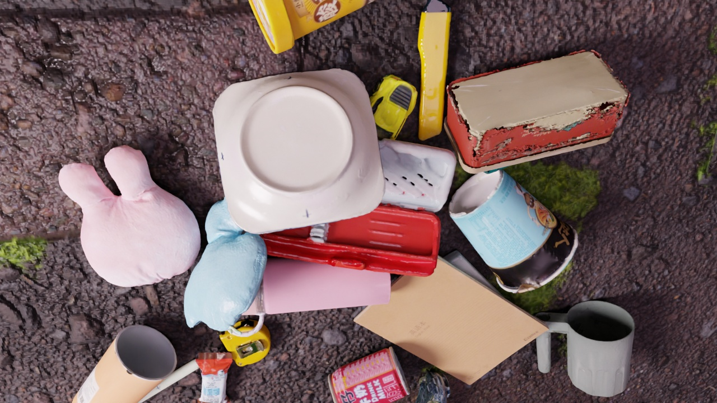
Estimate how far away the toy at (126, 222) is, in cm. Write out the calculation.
Endpoints: (110, 149), (159, 282)
True span ≈ 15.2 cm
Span in pixels = √((159 - 110)² + (282 - 149)²) = 142 px
Focal length ≈ 510 px
Distance from the camera = focal length · true span / span in pixels = 510 · 15.2 / 142 = 54.6 cm
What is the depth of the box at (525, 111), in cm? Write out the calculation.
Endpoints: (446, 133), (628, 91)
True span ≈ 19.4 cm
Span in pixels = √((628 - 446)² + (133 - 91)²) = 187 px
Distance from the camera = focal length · true span / span in pixels = 510 · 19.4 / 187 = 52.9 cm
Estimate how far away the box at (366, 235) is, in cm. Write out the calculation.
Endpoints: (262, 235), (439, 234)
True span ≈ 19.6 cm
Span in pixels = √((439 - 262)² + (235 - 234)²) = 177 px
Distance from the camera = focal length · true span / span in pixels = 510 · 19.6 / 177 = 56.5 cm
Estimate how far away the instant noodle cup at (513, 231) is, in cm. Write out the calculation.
Endpoints: (463, 183), (556, 276)
True span ≈ 15.3 cm
Span in pixels = √((556 - 463)² + (276 - 183)²) = 132 px
Distance from the camera = focal length · true span / span in pixels = 510 · 15.3 / 132 = 59.1 cm
